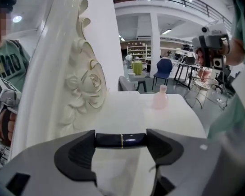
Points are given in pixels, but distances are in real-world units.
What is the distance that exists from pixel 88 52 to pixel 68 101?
0.403 feet

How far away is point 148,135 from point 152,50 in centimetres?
279.5

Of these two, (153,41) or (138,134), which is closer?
(138,134)

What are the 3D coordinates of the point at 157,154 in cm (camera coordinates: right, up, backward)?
(4.5, -7.1, -6.7)

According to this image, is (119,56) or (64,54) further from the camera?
(119,56)

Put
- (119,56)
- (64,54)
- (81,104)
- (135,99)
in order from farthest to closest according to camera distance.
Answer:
(119,56)
(135,99)
(81,104)
(64,54)

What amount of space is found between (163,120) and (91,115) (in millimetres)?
274

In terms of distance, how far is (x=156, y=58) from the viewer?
2.143m

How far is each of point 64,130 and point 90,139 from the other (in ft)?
0.184

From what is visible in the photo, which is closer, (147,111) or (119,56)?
(147,111)

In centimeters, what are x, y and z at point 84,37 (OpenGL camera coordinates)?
(-8.8, 14.1, -11.2)

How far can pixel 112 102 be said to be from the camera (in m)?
0.237

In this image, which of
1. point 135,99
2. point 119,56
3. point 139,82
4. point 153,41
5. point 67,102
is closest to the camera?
point 67,102

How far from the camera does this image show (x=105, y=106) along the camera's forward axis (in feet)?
0.725

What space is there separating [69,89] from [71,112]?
0.044 meters

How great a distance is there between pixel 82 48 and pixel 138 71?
3795 mm

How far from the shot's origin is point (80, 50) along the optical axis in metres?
0.111

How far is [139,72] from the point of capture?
3.544m

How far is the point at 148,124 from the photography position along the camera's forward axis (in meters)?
0.255

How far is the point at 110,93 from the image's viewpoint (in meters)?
0.285

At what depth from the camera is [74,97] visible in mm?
114

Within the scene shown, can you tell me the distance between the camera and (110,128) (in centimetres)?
15.8

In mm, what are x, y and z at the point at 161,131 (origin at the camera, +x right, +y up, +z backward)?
(53, -46, -80)
